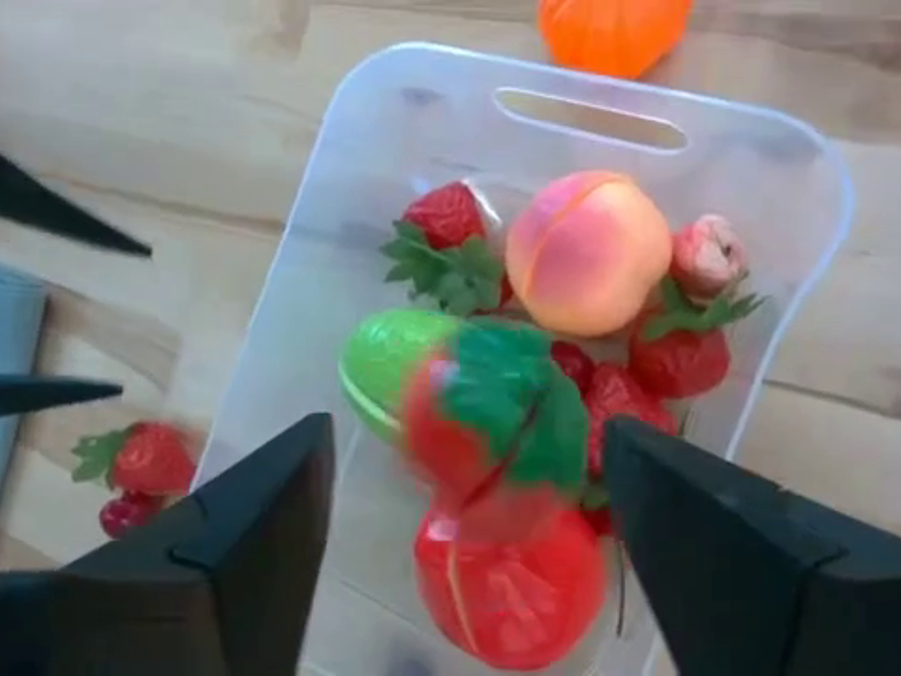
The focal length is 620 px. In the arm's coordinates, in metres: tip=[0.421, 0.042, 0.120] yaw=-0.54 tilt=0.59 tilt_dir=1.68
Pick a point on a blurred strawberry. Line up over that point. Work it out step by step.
Blurred strawberry: at (487, 417)
Where the gripper would land: (552, 425)
Offset right in the picture ≈ -0.015 m
Offset up in the picture ≈ 0.002 m
Picture right, in the arm's axes = (cos(yaw), sin(yaw)) = (cos(-0.54), sin(-0.54)) = (0.858, -0.514)
Picture up, in the arm's axes = (-sin(yaw), cos(yaw)) = (0.514, 0.858)
Move = offset right × picture right + offset up × picture up = -0.015 × (0.858, -0.514) + 0.002 × (0.514, 0.858) = (-0.012, 0.009) m
Goal = tip + move = (0.421, 0.042) + (-0.012, 0.009) = (0.409, 0.051) m
Distance to move = √((-0.012)² + 0.009²) = 0.015 m
Already lined up (within 0.02 m)? 0.015 < 0.02, so yes
